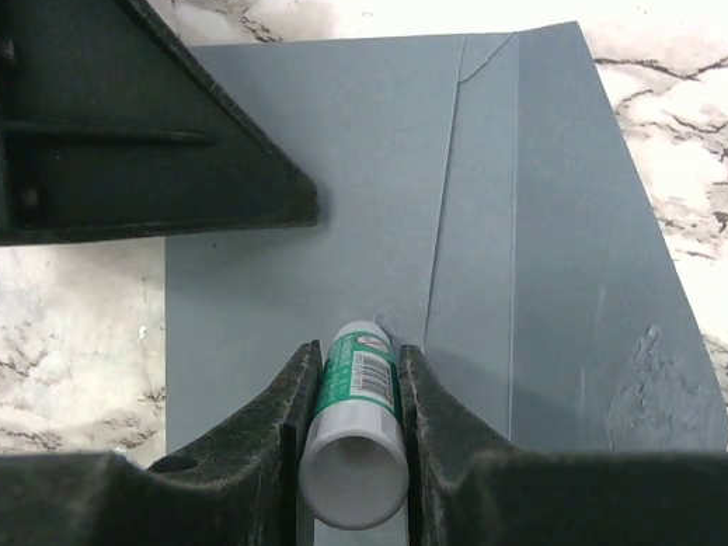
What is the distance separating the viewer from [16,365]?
19.4 centimetres

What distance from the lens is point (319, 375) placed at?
0.13 m

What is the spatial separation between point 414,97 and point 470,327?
7.2 cm

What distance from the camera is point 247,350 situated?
178 millimetres

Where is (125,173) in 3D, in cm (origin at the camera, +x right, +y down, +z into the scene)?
(-5.7, -2.4, 13.4)

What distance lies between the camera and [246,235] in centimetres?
17.7

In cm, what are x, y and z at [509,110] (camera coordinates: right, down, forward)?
(4.3, -4.8, 16.2)

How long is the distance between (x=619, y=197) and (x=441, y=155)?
0.175ft

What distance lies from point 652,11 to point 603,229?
0.208ft

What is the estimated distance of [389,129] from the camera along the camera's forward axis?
0.17 metres

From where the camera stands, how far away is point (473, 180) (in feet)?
0.54

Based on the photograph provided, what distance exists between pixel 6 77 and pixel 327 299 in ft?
0.32

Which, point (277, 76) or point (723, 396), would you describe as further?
point (277, 76)

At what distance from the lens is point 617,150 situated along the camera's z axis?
156 millimetres

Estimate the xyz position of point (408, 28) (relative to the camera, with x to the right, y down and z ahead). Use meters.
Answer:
(0.014, -0.074, 0.167)

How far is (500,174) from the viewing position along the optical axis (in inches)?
6.40

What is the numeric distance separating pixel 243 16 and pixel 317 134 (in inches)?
1.78

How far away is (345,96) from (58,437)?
0.15 meters

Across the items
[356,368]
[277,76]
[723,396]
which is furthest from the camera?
[277,76]

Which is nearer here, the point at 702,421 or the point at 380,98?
the point at 702,421

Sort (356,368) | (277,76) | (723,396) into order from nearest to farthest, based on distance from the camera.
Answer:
(356,368)
(723,396)
(277,76)

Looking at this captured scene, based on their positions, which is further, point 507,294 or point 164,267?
point 164,267

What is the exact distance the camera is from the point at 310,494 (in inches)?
3.82
